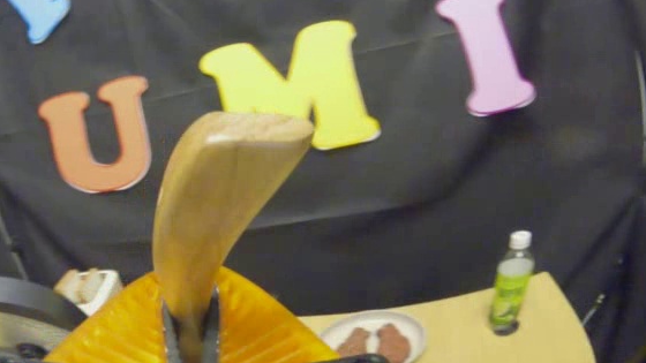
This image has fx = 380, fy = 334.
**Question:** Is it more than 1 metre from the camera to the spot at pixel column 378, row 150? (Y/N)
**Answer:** N

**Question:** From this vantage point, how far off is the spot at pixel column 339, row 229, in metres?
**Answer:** The camera is 0.807 metres from the spot at pixel column 339, row 229.

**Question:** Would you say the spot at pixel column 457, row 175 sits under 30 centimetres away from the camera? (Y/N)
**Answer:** N

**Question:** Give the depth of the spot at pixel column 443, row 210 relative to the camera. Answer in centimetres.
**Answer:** Looks like 79.0 centimetres.

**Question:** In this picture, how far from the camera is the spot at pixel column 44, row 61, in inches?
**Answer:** It's about 25.1 inches away.

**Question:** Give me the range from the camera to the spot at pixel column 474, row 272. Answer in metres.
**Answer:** 0.823 metres from the camera.

